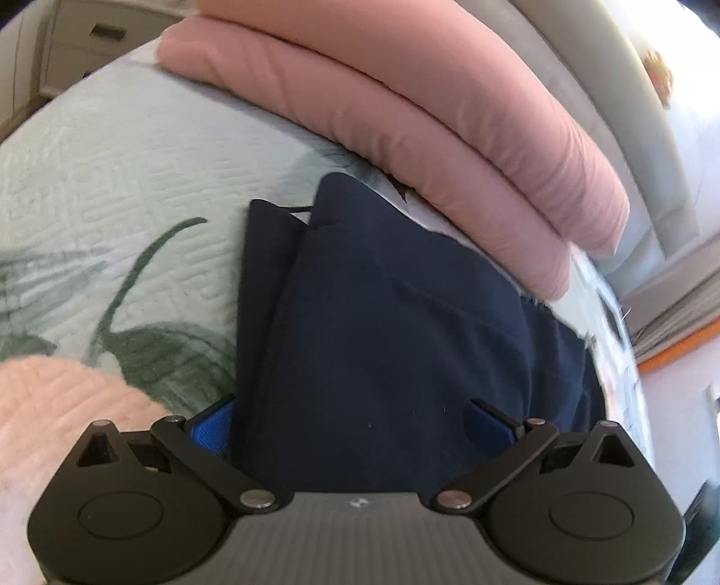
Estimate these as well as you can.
| nearer to lens (the spot at (x=250, y=378) / the spot at (x=563, y=308)) | the spot at (x=250, y=378) |
| the spot at (x=423, y=93) depth value | 9.4 inches |
| line length the spot at (x=325, y=195) to the spot at (x=250, y=378) | 4.6 inches |
| the spot at (x=325, y=195) camera depth | 7.5 inches |
